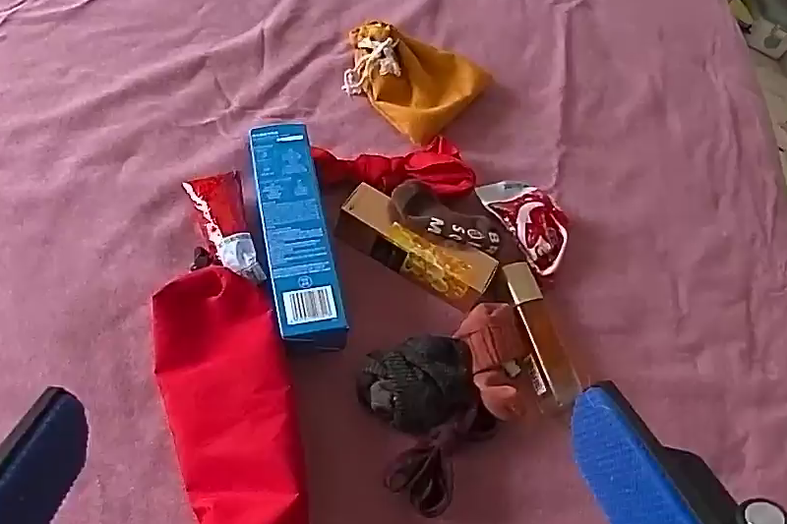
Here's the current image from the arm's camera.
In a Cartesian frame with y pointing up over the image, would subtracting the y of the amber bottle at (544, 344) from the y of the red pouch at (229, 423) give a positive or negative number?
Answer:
negative
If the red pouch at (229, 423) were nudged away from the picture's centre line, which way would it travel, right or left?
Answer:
left
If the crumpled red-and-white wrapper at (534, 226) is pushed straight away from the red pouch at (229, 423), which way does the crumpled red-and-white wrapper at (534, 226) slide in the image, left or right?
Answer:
right
